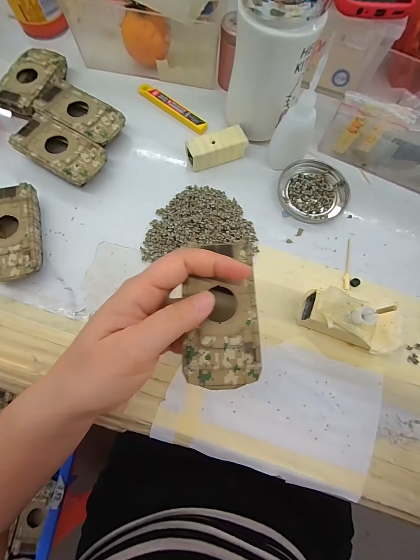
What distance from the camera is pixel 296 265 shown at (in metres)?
0.28

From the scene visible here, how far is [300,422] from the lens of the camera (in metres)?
0.24

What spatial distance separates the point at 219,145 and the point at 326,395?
0.28 meters

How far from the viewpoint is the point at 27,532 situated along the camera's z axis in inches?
16.66

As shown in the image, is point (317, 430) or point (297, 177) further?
point (297, 177)

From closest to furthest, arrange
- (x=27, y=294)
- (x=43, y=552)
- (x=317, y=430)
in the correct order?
(x=317, y=430) → (x=27, y=294) → (x=43, y=552)

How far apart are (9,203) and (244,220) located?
0.24 m

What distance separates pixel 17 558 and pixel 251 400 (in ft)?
1.64

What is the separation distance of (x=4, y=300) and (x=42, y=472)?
15.5 cm

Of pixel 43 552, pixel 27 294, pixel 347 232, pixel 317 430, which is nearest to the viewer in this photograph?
pixel 317 430

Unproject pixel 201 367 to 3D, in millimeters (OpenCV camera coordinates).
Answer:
(-5, 55, 167)

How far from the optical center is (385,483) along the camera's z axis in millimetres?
225

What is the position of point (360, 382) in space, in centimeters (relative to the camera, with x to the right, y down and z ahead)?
(14.2, 9.6, 25.0)

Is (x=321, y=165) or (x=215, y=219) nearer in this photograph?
(x=215, y=219)

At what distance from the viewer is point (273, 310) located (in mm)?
266

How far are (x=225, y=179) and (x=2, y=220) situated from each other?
0.24 m

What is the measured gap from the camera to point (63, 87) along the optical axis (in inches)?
12.12

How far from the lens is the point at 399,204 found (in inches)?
12.19

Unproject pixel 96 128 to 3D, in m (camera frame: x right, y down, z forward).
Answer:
(-0.126, -0.168, 0.295)

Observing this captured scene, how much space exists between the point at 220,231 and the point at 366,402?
0.700ft

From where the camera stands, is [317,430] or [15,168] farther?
[15,168]

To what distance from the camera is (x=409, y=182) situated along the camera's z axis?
313 millimetres

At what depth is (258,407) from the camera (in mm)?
238
